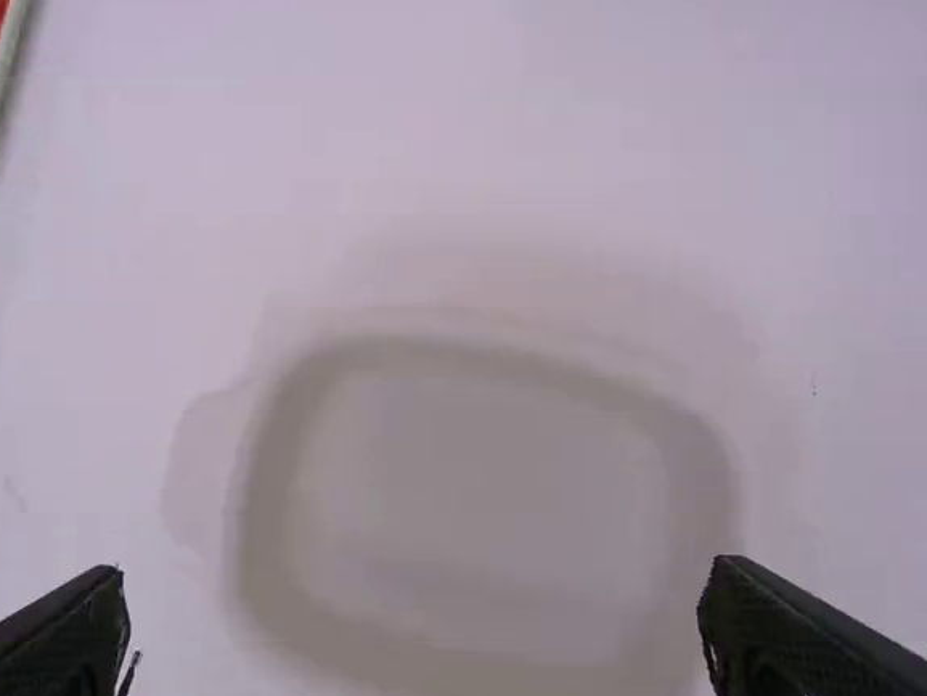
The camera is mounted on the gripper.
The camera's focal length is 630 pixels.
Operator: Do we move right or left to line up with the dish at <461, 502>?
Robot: Right.
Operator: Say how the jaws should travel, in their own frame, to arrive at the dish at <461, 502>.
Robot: Right: 0.019 m / down: 0.098 m / forward: 0.148 m.
